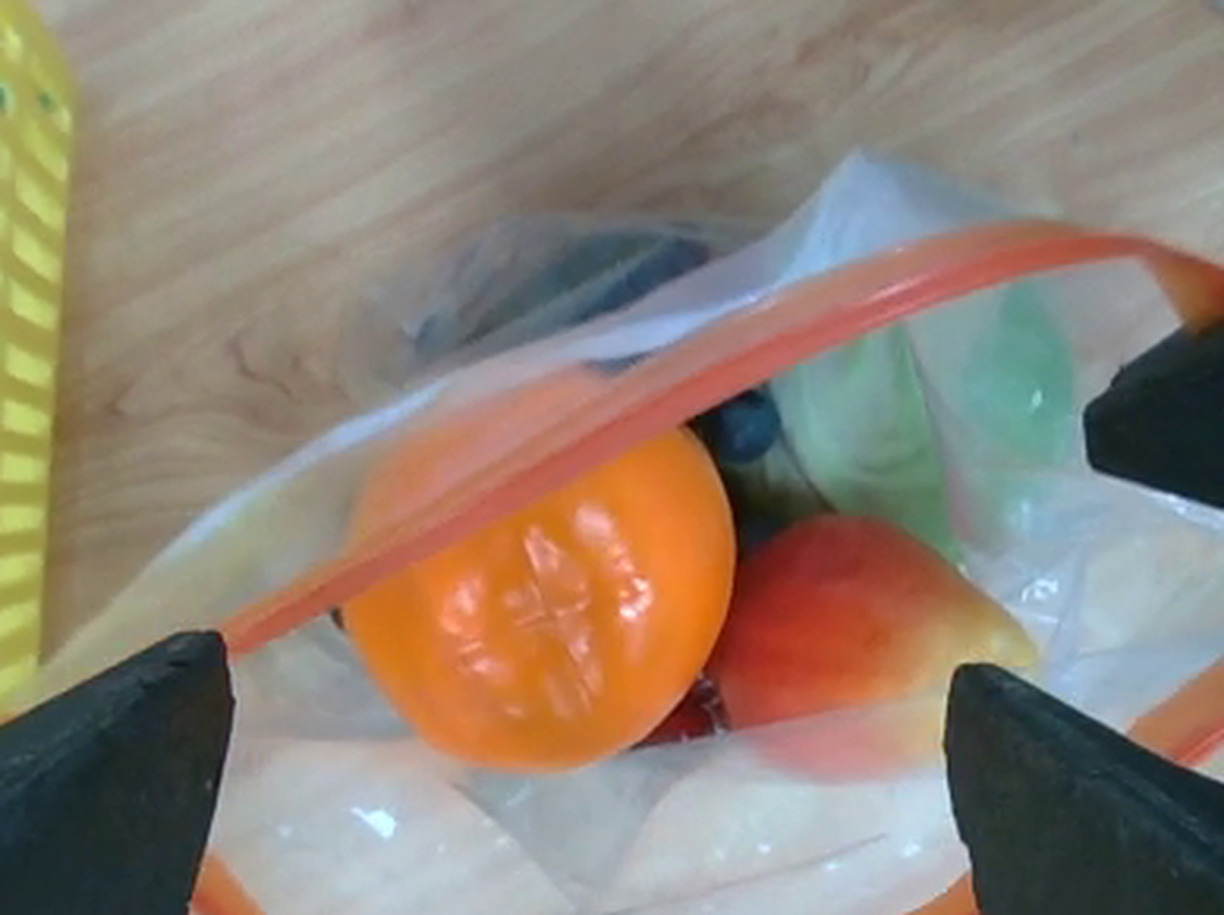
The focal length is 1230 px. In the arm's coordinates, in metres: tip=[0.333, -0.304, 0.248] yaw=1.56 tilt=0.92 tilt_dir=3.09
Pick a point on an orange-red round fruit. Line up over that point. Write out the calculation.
Orange-red round fruit: at (539, 643)
Spot straight below the gripper: (567, 642)
Gap right in the image ≈ -0.005 m
Gap up in the image ≈ 0.000 m
Image right, in the arm's axes = (cos(yaw), sin(yaw)) = (cos(1.56), sin(1.56)) = (0.011, 1.000)
Image up, in the arm's axes = (-sin(yaw), cos(yaw)) = (-1.000, 0.011)
Move = gap right * image right + gap up * image up = -0.005 * (0.011, 1.000) + 0.000 * (-1.000, 0.011) = (0.000, -0.005) m
Target = tip + move = (0.333, -0.304) + (0.000, -0.005) = (0.333, -0.309) m
Length of the move = sqrt(0.000^2 + (-0.005)^2) = 0.005 m
Already lined up (within 0.02 m)? 0.005 < 0.02, so yes
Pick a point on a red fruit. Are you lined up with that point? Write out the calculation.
Red fruit: at (844, 617)
Spot straight below the gripper: (567, 642)
Gap right in the image ≈ 0.060 m
Gap up in the image ≈ 0.006 m
Image right, in the arm's axes = (cos(yaw), sin(yaw)) = (cos(1.56), sin(1.56)) = (0.011, 1.000)
Image up, in the arm's axes = (-sin(yaw), cos(yaw)) = (-1.000, 0.011)
Move = gap right * image right + gap up * image up = 0.060 * (0.011, 1.000) + 0.006 * (-1.000, 0.011) = (-0.005, 0.060) m
Target = tip + move = (0.333, -0.304) + (-0.005, 0.060) = (0.328, -0.244) m
Length of the move = sqrt((-0.005)^2 + 0.060^2) = 0.060 m
Lined up (within 0.02 m)? 0.060 >= 0.02, so no
